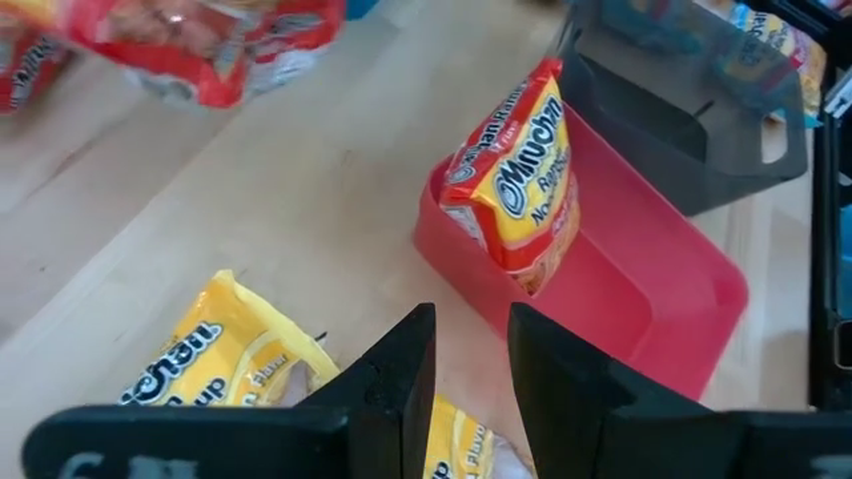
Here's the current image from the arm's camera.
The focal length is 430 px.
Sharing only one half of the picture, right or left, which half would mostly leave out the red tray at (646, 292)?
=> left
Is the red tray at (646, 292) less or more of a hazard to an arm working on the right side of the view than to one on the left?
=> more
